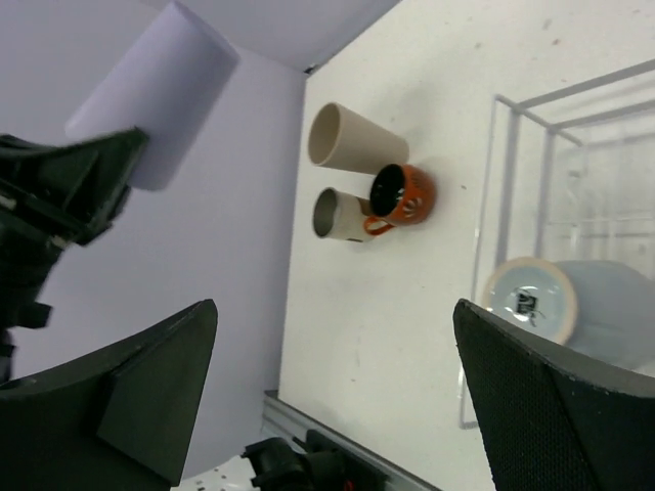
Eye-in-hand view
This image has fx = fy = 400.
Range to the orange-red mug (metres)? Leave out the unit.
0.495
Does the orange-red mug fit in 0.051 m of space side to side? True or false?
False
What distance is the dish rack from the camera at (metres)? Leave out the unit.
0.384
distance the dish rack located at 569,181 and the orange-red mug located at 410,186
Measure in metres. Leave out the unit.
0.174
